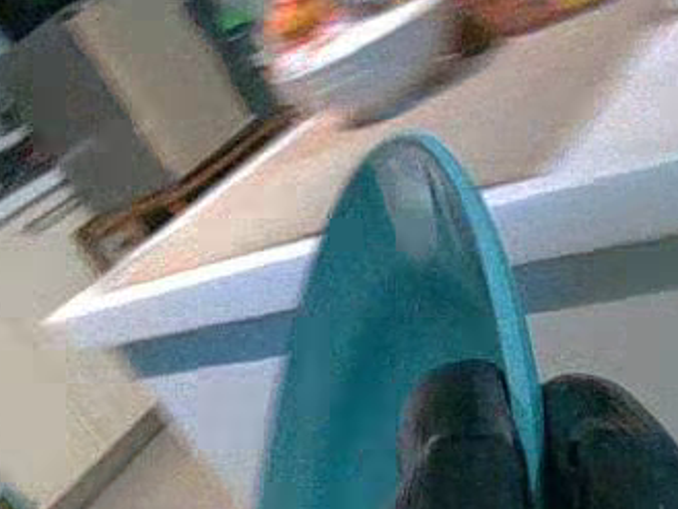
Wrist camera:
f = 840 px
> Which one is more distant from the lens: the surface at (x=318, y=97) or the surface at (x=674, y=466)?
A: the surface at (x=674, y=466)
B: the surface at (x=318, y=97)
B: the surface at (x=318, y=97)
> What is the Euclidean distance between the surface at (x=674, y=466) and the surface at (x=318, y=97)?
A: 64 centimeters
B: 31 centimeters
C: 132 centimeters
A: 64 centimeters
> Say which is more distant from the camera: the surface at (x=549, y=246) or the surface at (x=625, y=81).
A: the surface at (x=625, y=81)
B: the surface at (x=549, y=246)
A: the surface at (x=625, y=81)
